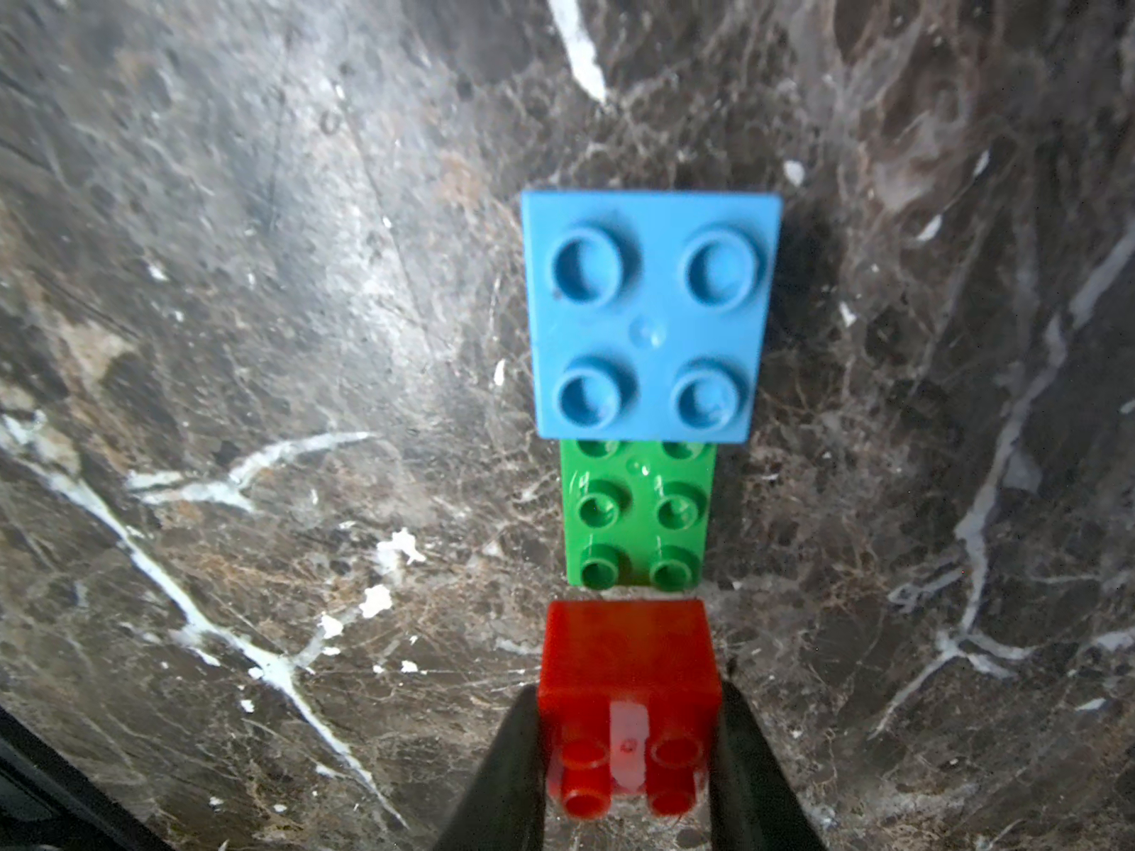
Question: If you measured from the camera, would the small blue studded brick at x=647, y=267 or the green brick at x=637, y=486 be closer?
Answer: The small blue studded brick, it seems.

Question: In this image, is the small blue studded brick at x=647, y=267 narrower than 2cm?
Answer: No.

